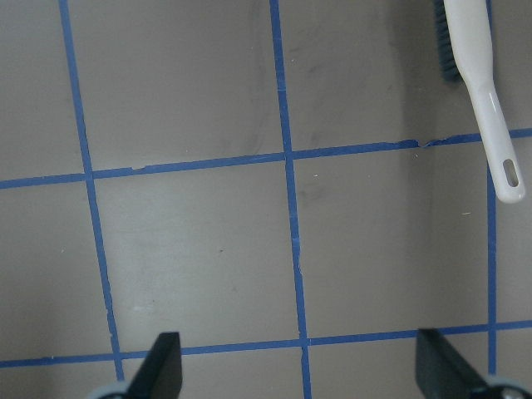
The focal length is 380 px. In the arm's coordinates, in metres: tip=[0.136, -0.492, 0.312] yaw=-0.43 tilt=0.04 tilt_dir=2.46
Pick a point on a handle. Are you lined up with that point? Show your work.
Handle: at (509, 183)
Spot straight below the gripper: (288, 225)
Offset right in the picture ≈ 0.215 m
Offset up in the picture ≈ 0.052 m
Picture right, in the arm's axes = (cos(yaw), sin(yaw)) = (cos(-0.43), sin(-0.43)) = (0.909, -0.417)
Picture up, in the arm's axes = (-sin(yaw), cos(yaw)) = (0.417, 0.909)
Move = offset right × picture right + offset up × picture up = 0.215 × (0.909, -0.417) + 0.052 × (0.417, 0.909) = (0.217, -0.042) m
New position = tip + move = (0.136, -0.492) + (0.217, -0.042) = (0.353, -0.534) m
Length of the move = √(0.217² + (-0.042)²) = 0.221 m
Lined up (within 0.02 m)? 0.221 ≥ 0.02, so no
